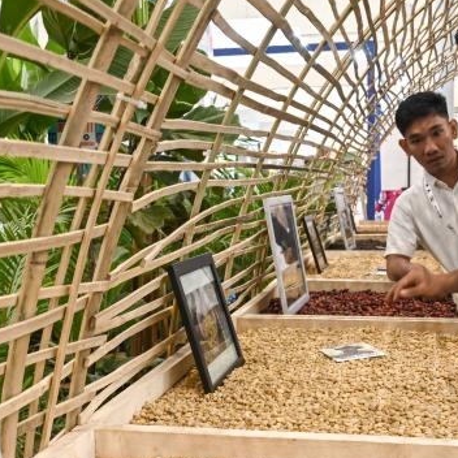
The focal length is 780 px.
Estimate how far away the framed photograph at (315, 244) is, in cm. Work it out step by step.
Edges: (307, 214), (323, 271)
Physical size ≈ 31.8 cm
Size in the image = sqrt((323 - 307)^2 + (271 - 214)^2) = 59 px
Depth = focal length * physical size / size in the image = 780 * 31.8 / 59 = 420.4 cm
